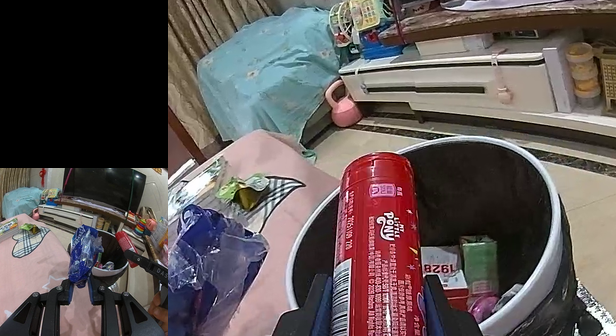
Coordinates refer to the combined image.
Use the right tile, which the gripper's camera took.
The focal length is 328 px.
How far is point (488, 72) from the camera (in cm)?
98.0
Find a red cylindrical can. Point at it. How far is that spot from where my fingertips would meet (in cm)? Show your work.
Where the fingertips would meet: at (376, 289), depth ≈ 12.9 cm
Red cylindrical can: at (378, 270), depth ≈ 10.4 cm
Forward = object depth − fingertip depth = 10.4 − 12.9 = -2.5 cm
Right of the fingertips ≈ 0.0 cm
Down from the fingertips ≈ -1.4 cm
Straight-line distance = √(forward² + right² + down²) = √((-2.5)² + 0.0² + (-1.4)²) = 2.9 cm
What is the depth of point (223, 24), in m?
2.12
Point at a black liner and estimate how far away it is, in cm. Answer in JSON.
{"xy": [567, 286], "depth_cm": 15.8}
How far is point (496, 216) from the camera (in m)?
0.29
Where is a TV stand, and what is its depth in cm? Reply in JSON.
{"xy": [527, 79], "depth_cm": 88.6}
